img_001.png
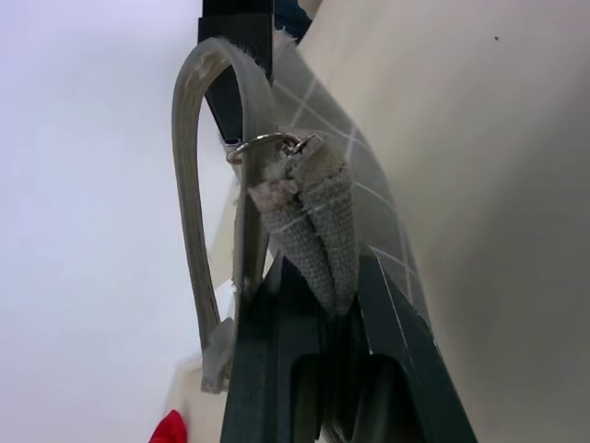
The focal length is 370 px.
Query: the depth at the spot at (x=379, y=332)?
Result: Roughly 5.8 cm.
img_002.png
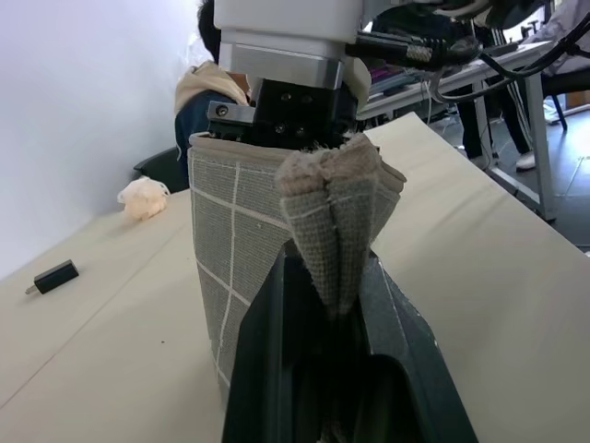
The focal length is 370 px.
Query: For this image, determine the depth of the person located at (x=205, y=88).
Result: It's 86.7 cm away.
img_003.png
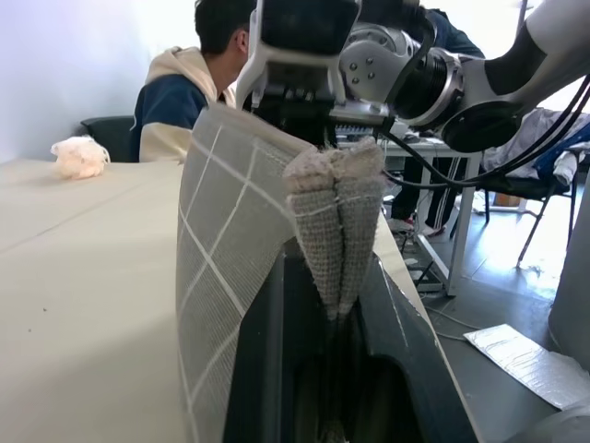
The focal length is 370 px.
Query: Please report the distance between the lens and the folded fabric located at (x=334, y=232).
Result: Depth: 6.2 cm.
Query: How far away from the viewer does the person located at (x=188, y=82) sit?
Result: I'd estimate 88.6 cm.
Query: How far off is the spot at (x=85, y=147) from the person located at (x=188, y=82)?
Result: Just about 35.9 cm.
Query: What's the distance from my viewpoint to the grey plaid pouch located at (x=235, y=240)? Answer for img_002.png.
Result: The camera is 14.7 cm from the grey plaid pouch located at (x=235, y=240).
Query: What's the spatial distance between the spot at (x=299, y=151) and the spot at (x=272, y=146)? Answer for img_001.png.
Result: Close to 0.9 cm.
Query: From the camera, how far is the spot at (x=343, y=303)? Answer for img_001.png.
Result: Close to 6.4 cm.
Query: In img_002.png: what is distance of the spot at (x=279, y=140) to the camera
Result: I'd say 15.5 cm.
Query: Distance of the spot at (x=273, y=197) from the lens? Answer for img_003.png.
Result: Depth: 10.8 cm.
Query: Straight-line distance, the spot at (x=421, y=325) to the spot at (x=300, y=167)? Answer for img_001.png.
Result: It comes to 3.4 cm.
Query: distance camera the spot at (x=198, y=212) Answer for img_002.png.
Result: About 16.3 cm.
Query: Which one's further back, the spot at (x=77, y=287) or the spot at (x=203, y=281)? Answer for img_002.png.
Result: It would be the spot at (x=77, y=287).
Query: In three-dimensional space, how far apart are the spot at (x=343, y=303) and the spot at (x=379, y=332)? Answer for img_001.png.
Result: The distance is about 0.8 cm.
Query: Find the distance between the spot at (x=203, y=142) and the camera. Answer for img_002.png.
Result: It's roughly 15.0 cm from the lens.
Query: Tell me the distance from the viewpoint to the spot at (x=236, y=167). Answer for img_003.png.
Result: 13.8 cm.
